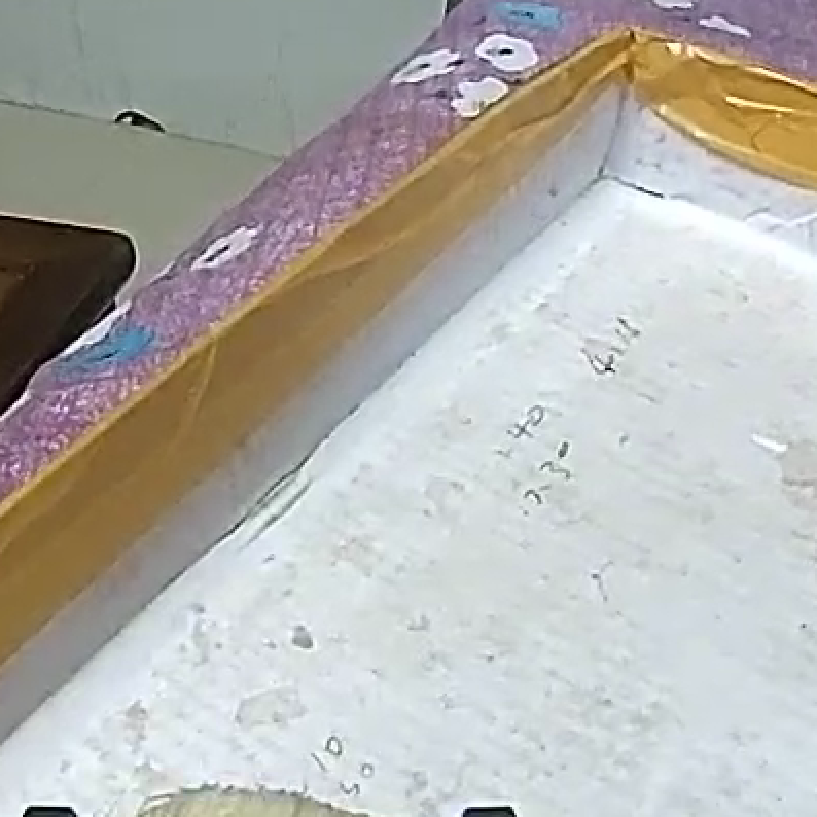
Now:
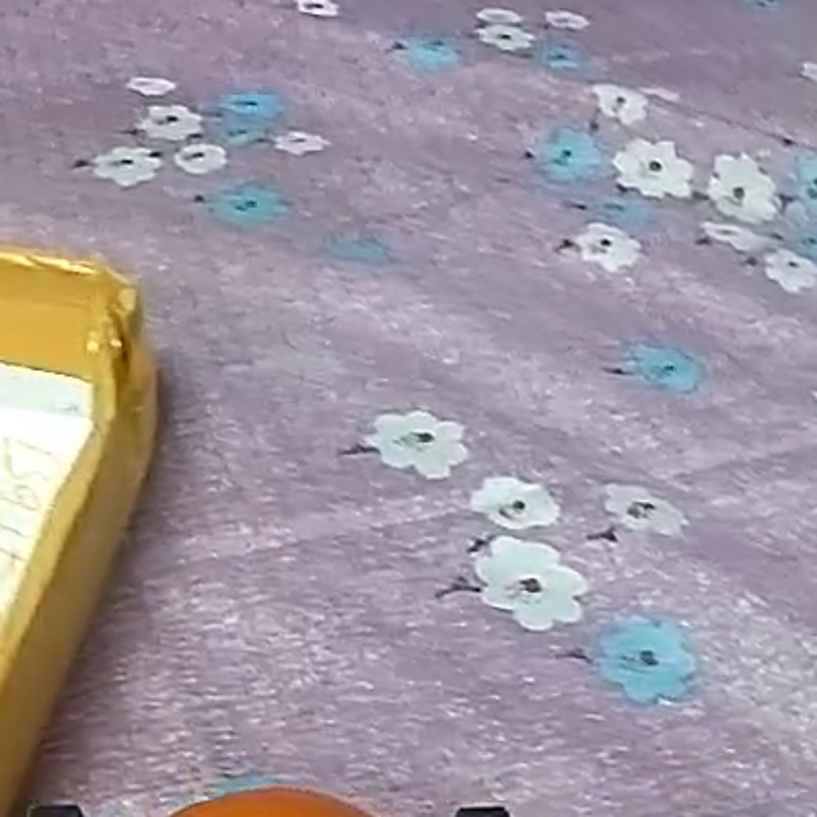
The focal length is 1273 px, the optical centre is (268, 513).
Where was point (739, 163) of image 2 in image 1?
out of view
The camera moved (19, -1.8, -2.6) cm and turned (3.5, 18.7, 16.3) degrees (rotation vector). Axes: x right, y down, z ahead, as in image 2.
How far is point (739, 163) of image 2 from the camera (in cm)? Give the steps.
Match in image 1: out of view, so can't triangulate
Depth ≈ 36.3 cm
